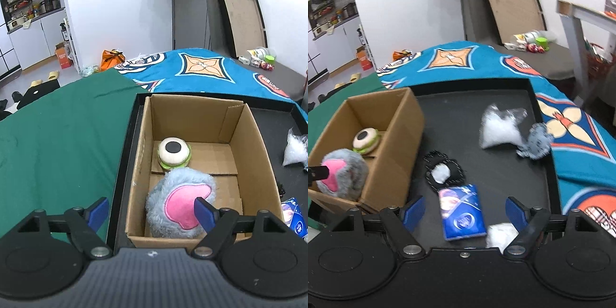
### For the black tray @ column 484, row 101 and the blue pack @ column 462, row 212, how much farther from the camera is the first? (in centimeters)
15.2

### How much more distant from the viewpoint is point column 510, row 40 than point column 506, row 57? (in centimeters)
15.6

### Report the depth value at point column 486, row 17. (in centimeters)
63.9

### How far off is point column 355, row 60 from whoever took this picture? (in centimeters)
207.1

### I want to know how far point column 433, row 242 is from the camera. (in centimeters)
22.1

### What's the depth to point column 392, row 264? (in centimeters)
4.6

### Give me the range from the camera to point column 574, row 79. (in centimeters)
51.4

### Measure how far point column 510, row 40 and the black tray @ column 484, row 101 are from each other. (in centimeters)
53.7

